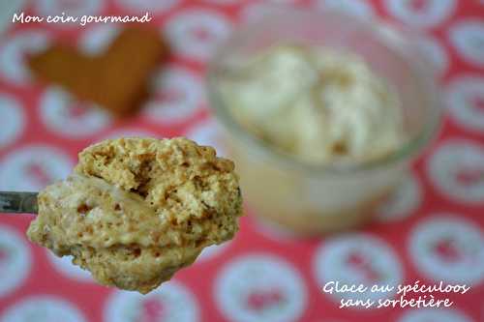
Input: What is the depth value of the scoop of ice cream seen at (139, 210)? [centimeters] Answer in JSON.
Output: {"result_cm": 21.2}
Input: Depth to the glass jar, please. [centimeters] Answer in JSON.
Output: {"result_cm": 33.6}
Input: How far back from the lens is the blurred cookie in background? [centimeters] Answer in JSON.
Output: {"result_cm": 38.4}
